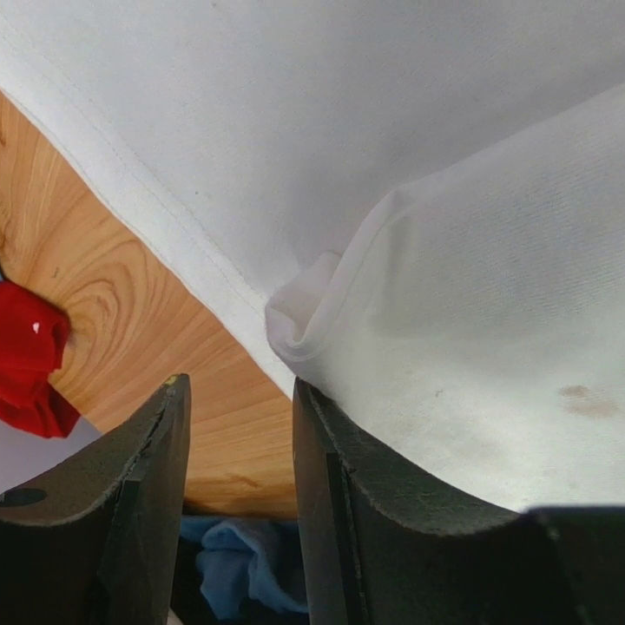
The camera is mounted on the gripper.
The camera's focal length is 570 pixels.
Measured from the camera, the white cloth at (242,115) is 5.4 inches away.
